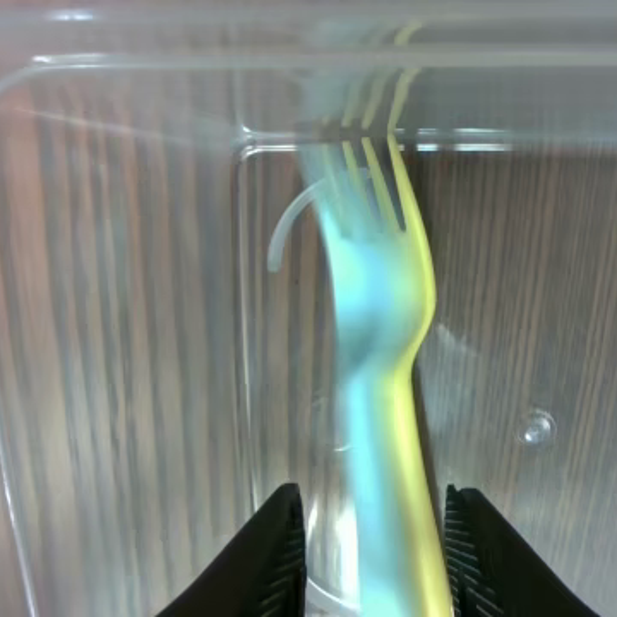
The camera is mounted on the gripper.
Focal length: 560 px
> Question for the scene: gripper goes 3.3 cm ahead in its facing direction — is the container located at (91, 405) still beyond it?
Yes
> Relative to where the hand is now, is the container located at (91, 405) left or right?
Left
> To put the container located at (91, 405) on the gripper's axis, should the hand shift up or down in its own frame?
Down
